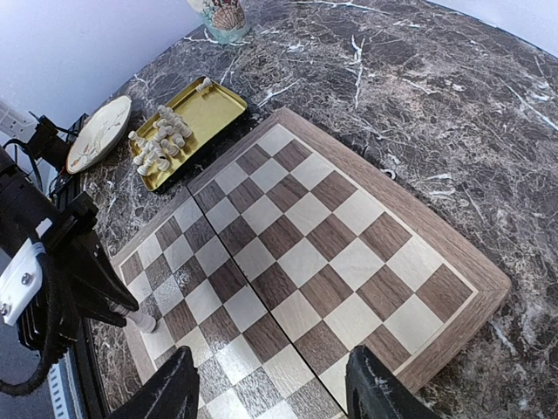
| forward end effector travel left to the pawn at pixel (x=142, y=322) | 11.3 centimeters |
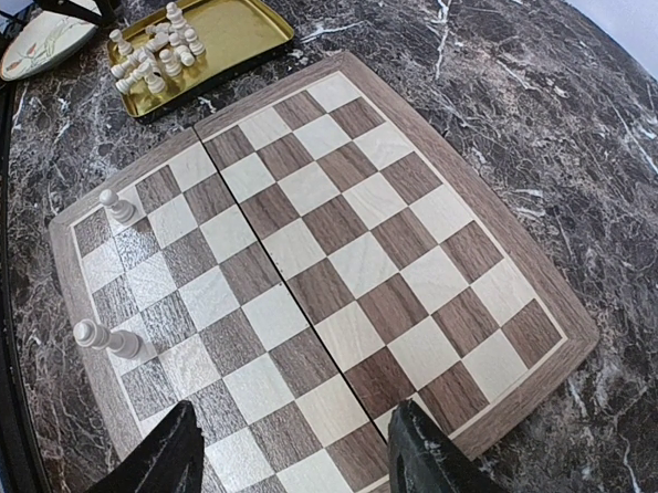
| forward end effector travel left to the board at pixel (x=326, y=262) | 12.6 centimeters |
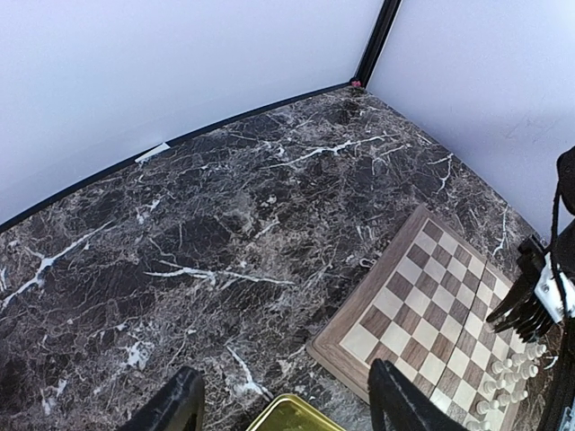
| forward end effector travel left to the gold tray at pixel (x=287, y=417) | 9.3 centimeters |
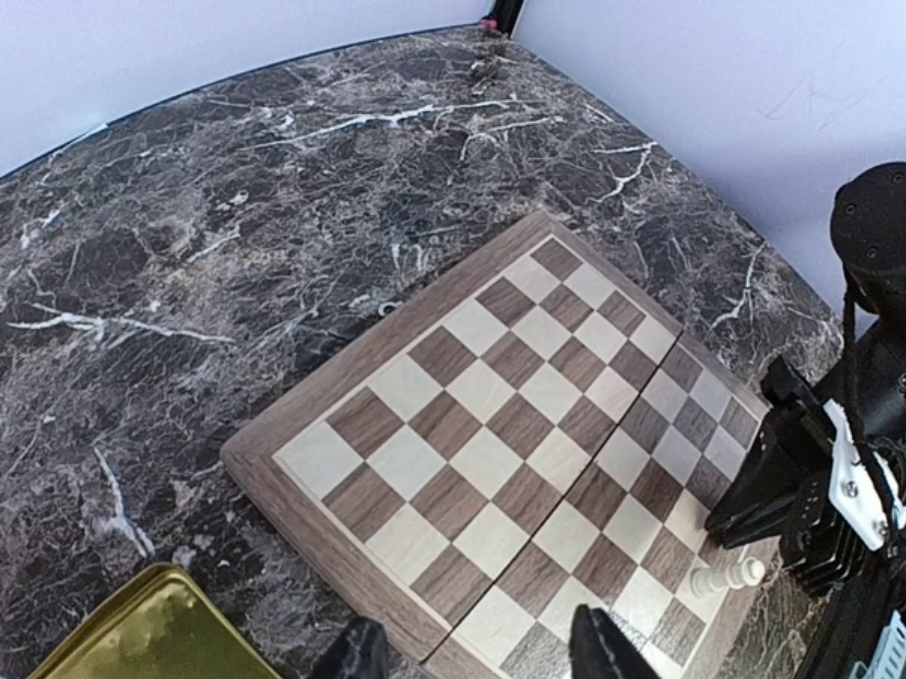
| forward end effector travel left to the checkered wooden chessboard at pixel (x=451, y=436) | 17.0 centimeters |
